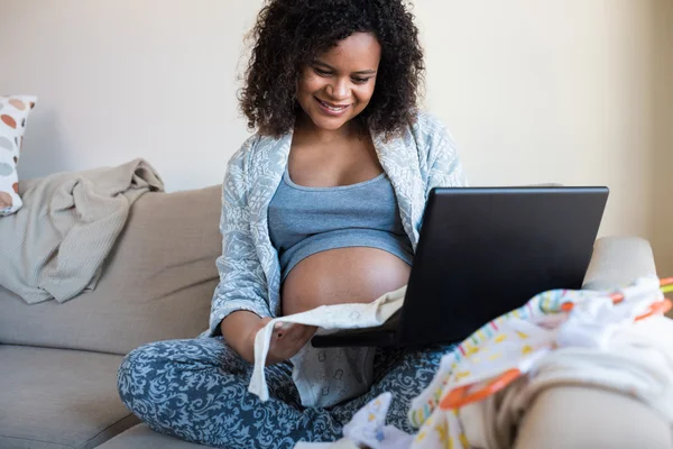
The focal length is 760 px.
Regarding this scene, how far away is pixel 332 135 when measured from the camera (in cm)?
146

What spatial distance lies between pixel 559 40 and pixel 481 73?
189 millimetres

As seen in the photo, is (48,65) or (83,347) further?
(48,65)

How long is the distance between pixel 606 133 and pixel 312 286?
850 millimetres

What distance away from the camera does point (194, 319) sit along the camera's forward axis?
181cm

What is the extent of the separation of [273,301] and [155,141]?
3.71 ft

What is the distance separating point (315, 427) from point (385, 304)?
29 centimetres

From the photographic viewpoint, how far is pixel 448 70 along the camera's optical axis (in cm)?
184

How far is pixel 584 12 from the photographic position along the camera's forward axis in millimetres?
1705

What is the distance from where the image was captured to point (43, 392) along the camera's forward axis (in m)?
1.54

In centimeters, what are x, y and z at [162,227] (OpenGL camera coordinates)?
(-45, -1, -195)

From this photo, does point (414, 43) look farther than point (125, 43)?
No

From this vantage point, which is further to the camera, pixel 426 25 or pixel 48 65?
pixel 48 65

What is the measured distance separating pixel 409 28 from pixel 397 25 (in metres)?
0.04

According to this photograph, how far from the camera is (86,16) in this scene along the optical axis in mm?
2398

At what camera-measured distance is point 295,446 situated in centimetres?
110

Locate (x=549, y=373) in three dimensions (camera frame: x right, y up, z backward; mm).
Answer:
(183, -128, -656)

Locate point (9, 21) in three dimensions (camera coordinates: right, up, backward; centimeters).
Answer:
(-109, 68, -255)

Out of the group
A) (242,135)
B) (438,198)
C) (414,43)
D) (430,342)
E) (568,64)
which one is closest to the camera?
(438,198)

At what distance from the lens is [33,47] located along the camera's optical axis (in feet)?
8.25

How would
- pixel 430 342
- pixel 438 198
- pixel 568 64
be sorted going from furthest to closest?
pixel 568 64, pixel 430 342, pixel 438 198

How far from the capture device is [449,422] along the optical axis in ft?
2.38

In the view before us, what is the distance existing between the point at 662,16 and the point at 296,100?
83cm
